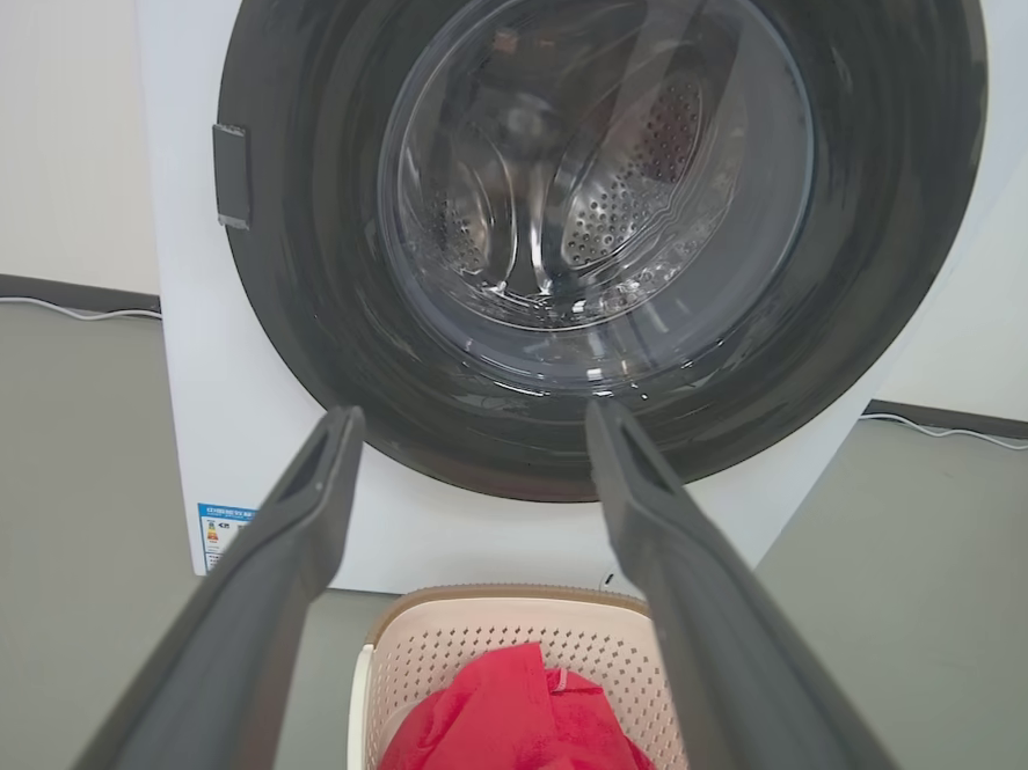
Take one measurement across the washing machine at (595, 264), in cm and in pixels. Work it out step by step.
Real span ≈ 54.9 cm
Edges: (160, 264), (953, 264)
Apparent span = 953 - 160 = 793 px
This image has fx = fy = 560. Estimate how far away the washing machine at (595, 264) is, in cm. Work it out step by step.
Distance = focal length · real span / apparent span = 560 · 54.9 / 793 = 38.8 cm
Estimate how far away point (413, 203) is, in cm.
40.2
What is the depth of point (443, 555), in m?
0.565
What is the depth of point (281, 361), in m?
0.444
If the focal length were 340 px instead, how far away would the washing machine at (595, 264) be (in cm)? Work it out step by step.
Distance = focal length · real span / apparent span = 340 · 54.9 / 793 = 23.5 cm
